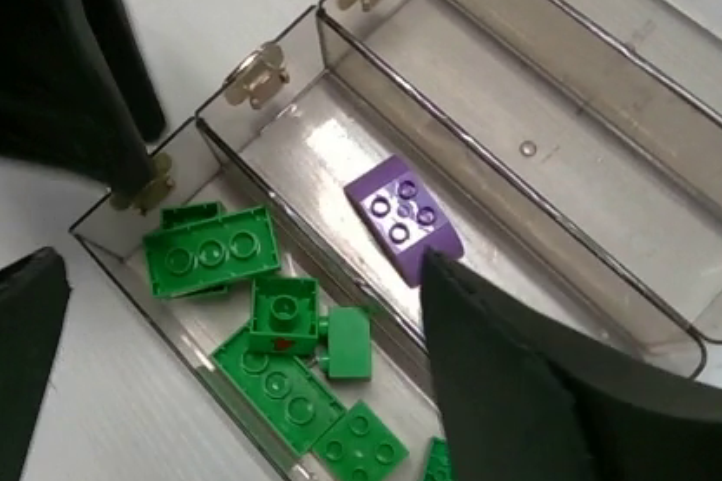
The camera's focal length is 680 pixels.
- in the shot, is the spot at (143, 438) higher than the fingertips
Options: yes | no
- no
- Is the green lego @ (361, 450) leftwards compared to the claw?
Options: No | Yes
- No
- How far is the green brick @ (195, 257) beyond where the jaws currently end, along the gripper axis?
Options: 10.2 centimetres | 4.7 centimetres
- 10.2 centimetres
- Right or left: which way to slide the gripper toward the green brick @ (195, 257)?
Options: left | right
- left
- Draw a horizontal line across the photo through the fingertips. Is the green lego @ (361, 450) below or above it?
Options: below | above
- below
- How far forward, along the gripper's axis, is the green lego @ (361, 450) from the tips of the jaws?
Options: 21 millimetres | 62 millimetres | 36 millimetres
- 21 millimetres
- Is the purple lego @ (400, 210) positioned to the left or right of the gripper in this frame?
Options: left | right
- right
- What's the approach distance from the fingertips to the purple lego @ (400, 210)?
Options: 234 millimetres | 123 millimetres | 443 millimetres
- 123 millimetres
